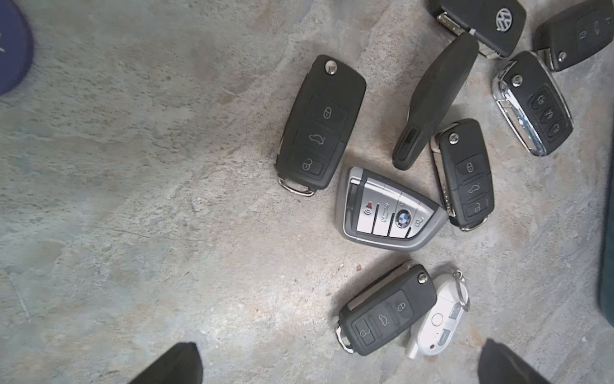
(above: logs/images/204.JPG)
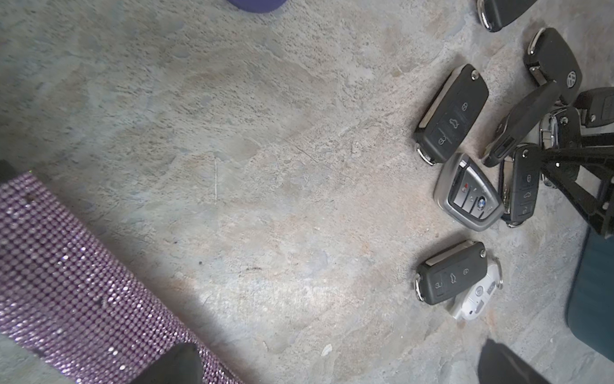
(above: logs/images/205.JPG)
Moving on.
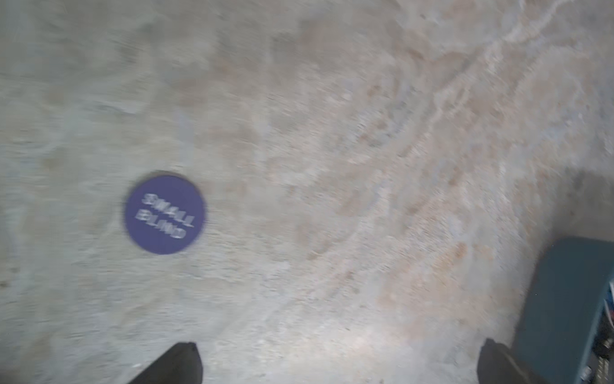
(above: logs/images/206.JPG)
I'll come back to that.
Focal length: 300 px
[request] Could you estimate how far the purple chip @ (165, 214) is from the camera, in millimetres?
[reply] 203 millimetres
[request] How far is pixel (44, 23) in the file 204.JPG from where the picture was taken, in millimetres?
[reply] 139 millimetres
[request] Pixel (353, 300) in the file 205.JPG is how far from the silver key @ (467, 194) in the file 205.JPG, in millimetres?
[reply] 111 millimetres
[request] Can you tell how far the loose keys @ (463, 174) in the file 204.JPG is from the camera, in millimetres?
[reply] 177 millimetres
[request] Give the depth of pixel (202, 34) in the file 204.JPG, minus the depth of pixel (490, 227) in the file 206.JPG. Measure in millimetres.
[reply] -103 millimetres
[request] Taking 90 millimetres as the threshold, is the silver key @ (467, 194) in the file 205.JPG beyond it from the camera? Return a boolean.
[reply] true
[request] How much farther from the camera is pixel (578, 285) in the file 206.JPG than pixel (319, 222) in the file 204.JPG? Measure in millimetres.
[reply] 44 millimetres
